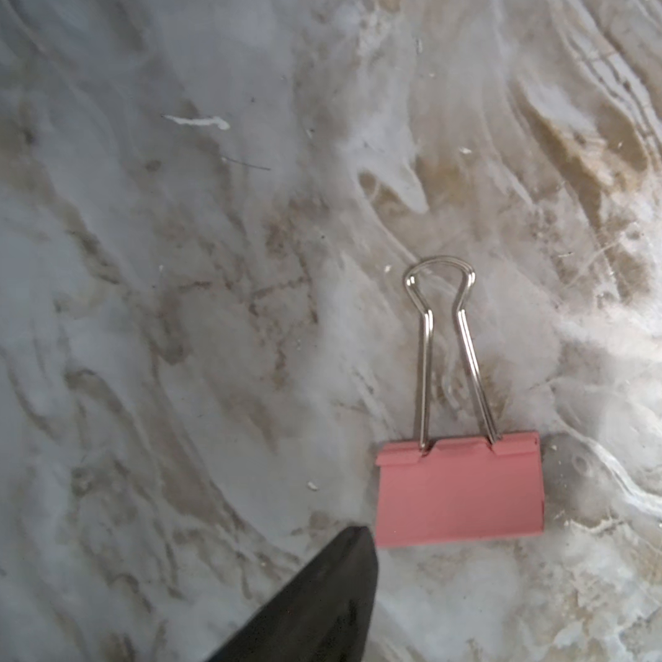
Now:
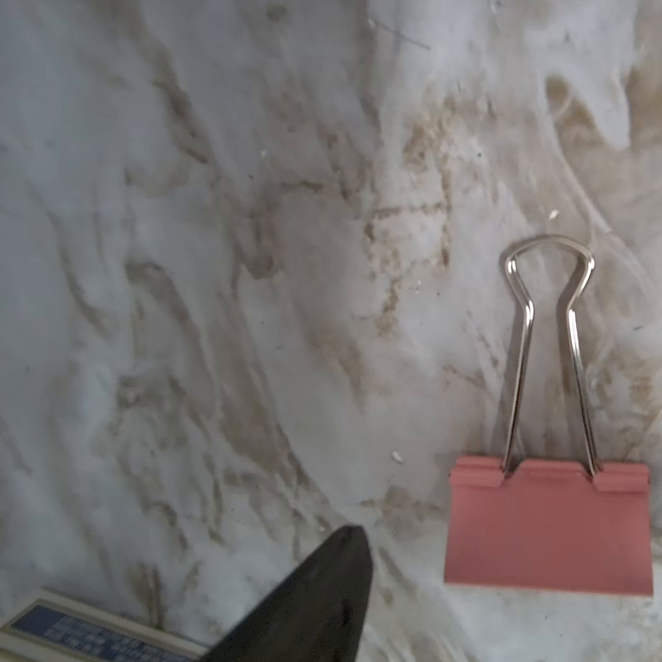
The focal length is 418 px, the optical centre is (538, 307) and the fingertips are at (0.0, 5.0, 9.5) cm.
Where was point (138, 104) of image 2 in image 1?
[58, 250]
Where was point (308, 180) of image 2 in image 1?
[198, 281]
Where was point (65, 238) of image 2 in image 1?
[12, 364]
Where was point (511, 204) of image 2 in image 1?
[354, 267]
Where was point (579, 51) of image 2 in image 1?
[376, 152]
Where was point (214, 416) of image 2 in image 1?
[157, 486]
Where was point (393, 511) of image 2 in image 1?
[319, 533]
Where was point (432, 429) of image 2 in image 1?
[335, 456]
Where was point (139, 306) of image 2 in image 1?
[81, 406]
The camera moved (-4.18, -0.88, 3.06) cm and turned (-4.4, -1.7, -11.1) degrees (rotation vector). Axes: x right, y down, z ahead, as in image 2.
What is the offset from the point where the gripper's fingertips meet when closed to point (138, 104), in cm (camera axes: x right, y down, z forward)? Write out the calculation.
In image 1: (58, 250)
Lens distortion: small
With the camera's turn undone = (58, 250) rotated by (4.4, 1.7, 11.1) degrees = (98, 130)
Parallax in x = 98 - 138 = -40 px
Pixels from centre = 98 - 538 = -440 px
Depth = (focal length * move right - pixels from centre * move ahead) / parallax = (418 * (-4.18) - (-440) * 3.06) / (-40) = (-1747.24 - (-1346.4)) / (-40) = -400.84 / (-40) = 10.0 cm
Right of the camera ≈ -9.6 cm
Down from the camera ≈ -4.6 cm
Offset = (right, down, depth) - fingertips = (-9.6, -4.6, 10.0) - (0.0, 5.0, 9.5) = (-9.6, -9.6, 0.5) cm
Is that point where the fingertips would close? no
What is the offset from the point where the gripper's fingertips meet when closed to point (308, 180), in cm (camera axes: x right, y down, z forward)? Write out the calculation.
In image 1: (198, 281)
Lens distortion: small
With the camera's turn undone = (198, 281) rotated by (4.4, 1.7, 11.1) degrees = (228, 186)
Parallax in x = 228 - 308 = -80 px
Pixels from centre = 228 - 538 = -310 px
Depth = (focal length * move right - pixels from centre * move ahead) / parallax = (418 * (-4.18) - (-310) * 3.06) / (-80) = (-1747.24 - (-948.6)) / (-80) = -798.64 / (-80) = 10.0 cm
Right of the camera = (x - centre x) * depth / focal length = (308 - 538) * 10.0 / 418 = -5.5 cm
Down from the camera = (y - centre y) * depth / focal length = (180 - 307) * 10.0 / 418 = -3.0 cm
Offset = (right, down, depth) - fingertips = (-5.5, -3.0, 10.0) - (0.0, 5.0, 9.5) = (-5.5, -8.0, 0.5) cm
Is that point where the fingertips would close? no
